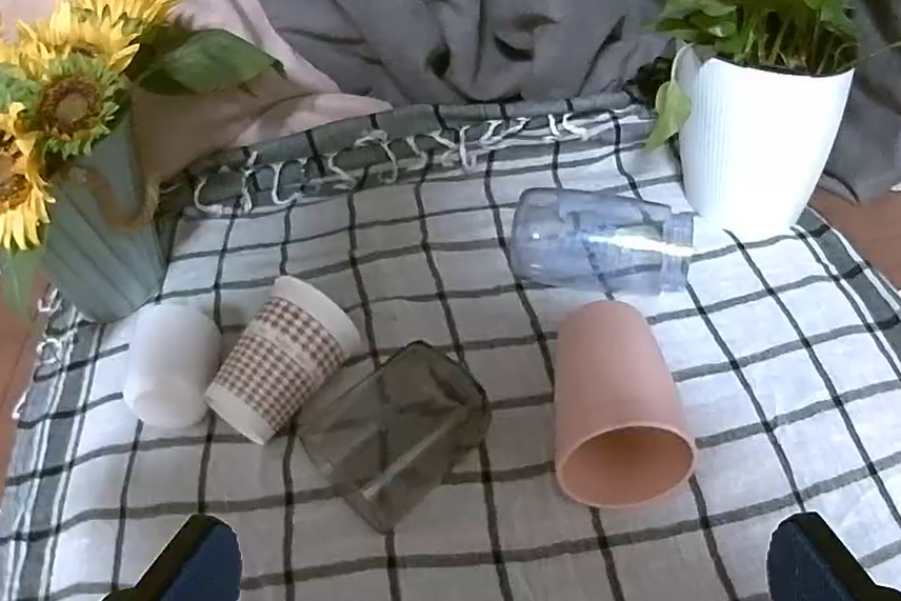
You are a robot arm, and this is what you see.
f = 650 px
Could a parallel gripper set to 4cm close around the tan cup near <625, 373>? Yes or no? no
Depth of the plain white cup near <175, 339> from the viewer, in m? It's about 0.39m away.
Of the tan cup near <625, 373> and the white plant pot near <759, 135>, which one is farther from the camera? It's the white plant pot.
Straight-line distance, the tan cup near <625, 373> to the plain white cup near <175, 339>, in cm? Looks like 29cm.
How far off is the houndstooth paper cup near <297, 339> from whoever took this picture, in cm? Estimated at 39cm.
